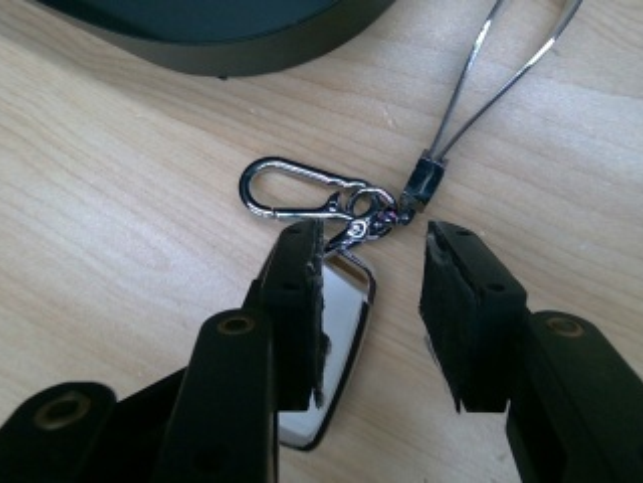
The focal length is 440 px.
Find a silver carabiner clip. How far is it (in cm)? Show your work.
Location: (366, 210)
Endpoints: (239, 187), (390, 228)
Size in the image = sqrt((390 - 239)^2 + (228 - 187)^2) = 156 px
Real size ≈ 5.2 cm
Distance = focal length * real size / size in the image = 440 * 5.2 / 156 = 14.7 cm
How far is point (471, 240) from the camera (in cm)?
9.4
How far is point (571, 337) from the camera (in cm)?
6.8
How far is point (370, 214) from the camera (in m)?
0.14
